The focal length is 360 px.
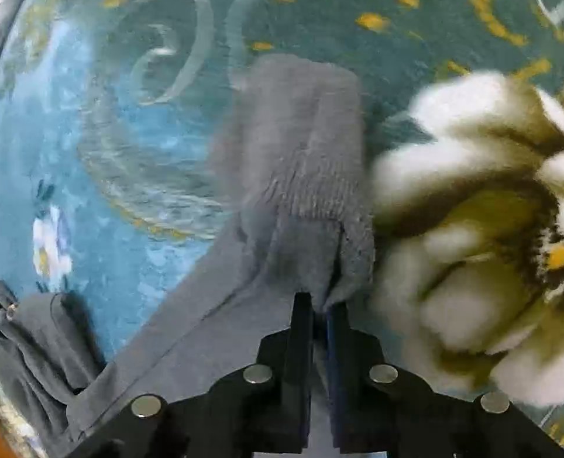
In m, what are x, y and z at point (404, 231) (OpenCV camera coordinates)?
(0.048, 0.001, 0.136)

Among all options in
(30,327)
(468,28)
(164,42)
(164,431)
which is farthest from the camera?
(30,327)

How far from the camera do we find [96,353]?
0.247 m

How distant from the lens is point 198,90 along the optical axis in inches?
6.62

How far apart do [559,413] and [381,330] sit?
105 millimetres

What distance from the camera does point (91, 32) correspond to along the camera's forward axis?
19.9cm

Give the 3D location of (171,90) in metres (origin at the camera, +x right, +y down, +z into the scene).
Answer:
(-0.060, -0.072, 0.175)

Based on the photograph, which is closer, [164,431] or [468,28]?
[164,431]

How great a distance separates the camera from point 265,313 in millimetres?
143

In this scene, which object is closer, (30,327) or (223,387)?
(223,387)

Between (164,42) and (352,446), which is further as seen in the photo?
(164,42)

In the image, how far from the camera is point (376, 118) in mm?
134

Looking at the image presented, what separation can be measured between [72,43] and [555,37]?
0.977 ft

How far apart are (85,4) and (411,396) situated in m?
0.299

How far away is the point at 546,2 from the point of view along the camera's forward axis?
9.3cm

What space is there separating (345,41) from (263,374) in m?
0.128

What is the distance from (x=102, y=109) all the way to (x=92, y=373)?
0.651 ft

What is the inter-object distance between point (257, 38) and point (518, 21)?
0.116m

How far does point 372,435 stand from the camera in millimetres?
64

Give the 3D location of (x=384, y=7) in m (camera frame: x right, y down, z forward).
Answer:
(0.041, -0.091, 0.123)

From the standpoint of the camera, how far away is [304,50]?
14.2 cm

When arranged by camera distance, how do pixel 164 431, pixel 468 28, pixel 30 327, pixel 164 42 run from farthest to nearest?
pixel 30 327 > pixel 164 42 > pixel 468 28 > pixel 164 431

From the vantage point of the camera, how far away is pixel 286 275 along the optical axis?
0.136 metres
